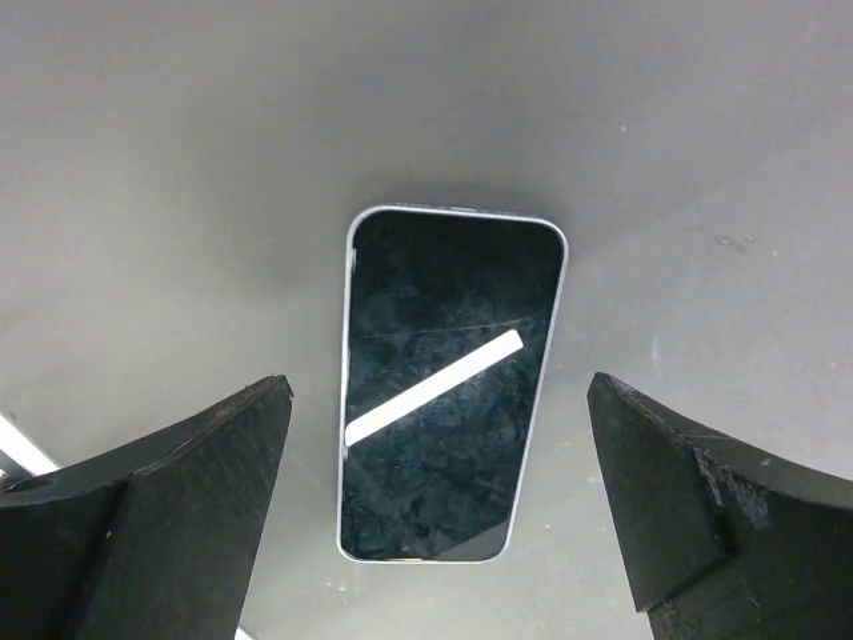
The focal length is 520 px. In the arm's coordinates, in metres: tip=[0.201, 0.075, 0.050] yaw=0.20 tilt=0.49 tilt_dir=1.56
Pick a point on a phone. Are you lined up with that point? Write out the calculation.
Phone: at (455, 287)
Where the gripper would land: (427, 340)
Gap right in the image ≈ 0.010 m
Gap up in the image ≈ 0.018 m
Image right, in the arm's axes = (cos(yaw), sin(yaw)) = (cos(0.20), sin(0.20)) = (0.980, 0.199)
Image up, in the arm's axes = (-sin(yaw), cos(yaw)) = (-0.199, 0.980)
Move = gap right × image right + gap up × image up = 0.010 × (0.980, 0.199) + 0.018 × (-0.199, 0.980) = (0.006, 0.020) m
Target = tip + move = (0.201, 0.075) + (0.006, 0.020) = (0.207, 0.095) m
Length of the move = √(0.006² + 0.020²) = 0.021 m
Lined up (within 0.02 m)? 0.021 ≥ 0.02, so no
